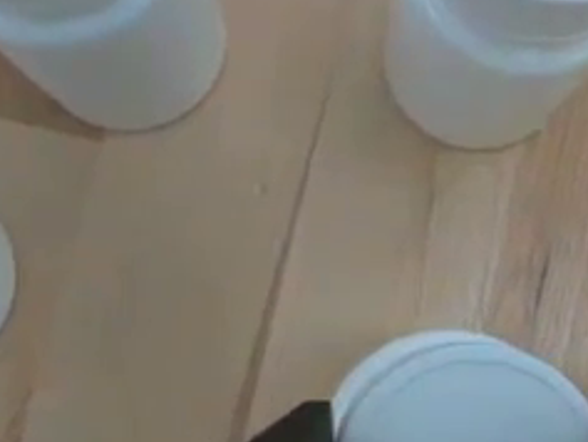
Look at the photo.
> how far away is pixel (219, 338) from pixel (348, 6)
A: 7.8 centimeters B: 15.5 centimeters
A: 7.8 centimeters
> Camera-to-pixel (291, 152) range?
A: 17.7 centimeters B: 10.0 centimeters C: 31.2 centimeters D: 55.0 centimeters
A: 17.7 centimeters
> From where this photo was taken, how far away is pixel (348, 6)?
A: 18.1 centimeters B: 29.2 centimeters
A: 18.1 centimeters
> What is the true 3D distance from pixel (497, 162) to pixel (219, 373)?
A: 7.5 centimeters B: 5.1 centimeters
A: 7.5 centimeters
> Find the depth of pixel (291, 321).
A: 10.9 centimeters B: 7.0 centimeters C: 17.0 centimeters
C: 17.0 centimeters
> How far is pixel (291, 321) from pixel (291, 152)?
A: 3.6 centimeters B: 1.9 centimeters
A: 3.6 centimeters
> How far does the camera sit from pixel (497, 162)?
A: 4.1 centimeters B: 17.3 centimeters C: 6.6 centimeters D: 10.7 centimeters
B: 17.3 centimeters
